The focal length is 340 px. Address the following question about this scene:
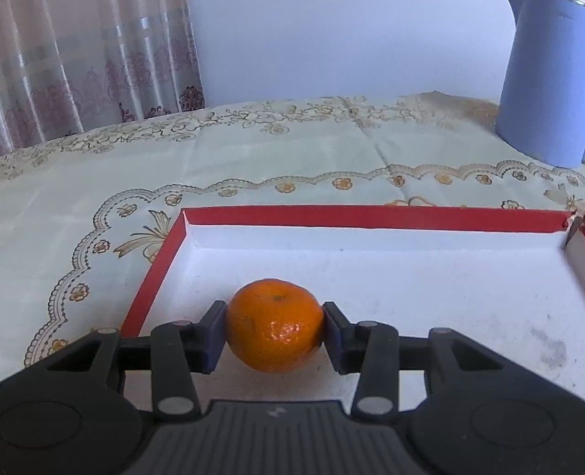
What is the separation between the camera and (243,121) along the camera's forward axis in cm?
42.6

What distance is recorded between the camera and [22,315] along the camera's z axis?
0.192 meters

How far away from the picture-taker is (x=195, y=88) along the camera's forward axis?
44.16 inches

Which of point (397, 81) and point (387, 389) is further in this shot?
point (397, 81)

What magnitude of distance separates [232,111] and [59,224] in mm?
286

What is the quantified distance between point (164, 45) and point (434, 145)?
3.303 ft

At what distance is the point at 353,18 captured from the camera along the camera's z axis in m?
0.836

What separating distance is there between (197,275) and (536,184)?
0.351 m

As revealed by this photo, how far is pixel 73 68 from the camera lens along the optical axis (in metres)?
0.642

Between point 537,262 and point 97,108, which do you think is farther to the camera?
point 97,108

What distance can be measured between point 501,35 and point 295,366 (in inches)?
42.16

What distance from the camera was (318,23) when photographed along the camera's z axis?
0.873 m

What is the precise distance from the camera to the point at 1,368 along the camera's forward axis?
15.5cm

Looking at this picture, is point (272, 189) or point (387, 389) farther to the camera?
point (272, 189)

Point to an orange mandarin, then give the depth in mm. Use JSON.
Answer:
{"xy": [274, 325], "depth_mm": 124}

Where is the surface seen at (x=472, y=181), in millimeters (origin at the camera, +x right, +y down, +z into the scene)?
(182, -54, 305)

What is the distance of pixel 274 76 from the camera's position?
1.025m

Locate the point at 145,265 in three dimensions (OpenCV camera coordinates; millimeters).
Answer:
(-108, 21, 233)

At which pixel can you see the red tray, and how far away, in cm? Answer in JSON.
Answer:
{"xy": [376, 215], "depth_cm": 22.0}
